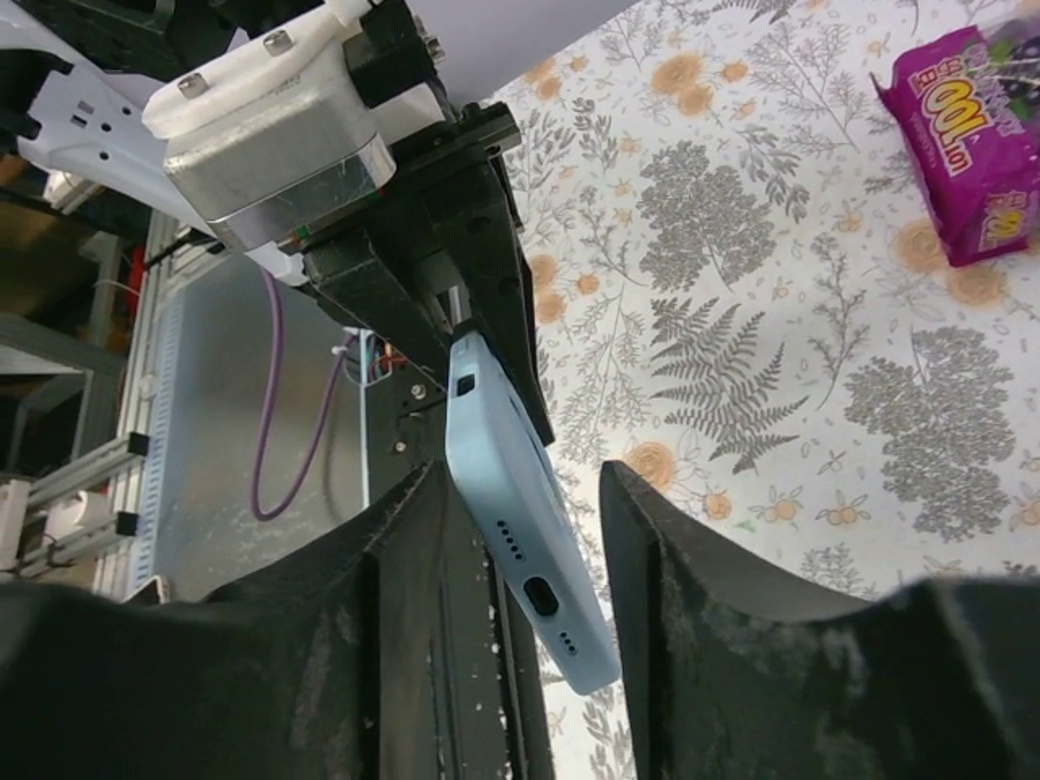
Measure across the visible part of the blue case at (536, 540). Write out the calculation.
True size ≈ 9.8 cm
Endpoints: (450, 368), (608, 683)
Apparent size = √((608 − 450)² + (683 − 368)²) = 352 px
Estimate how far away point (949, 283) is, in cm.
40.2
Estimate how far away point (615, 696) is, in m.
0.43
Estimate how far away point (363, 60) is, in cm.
12.5
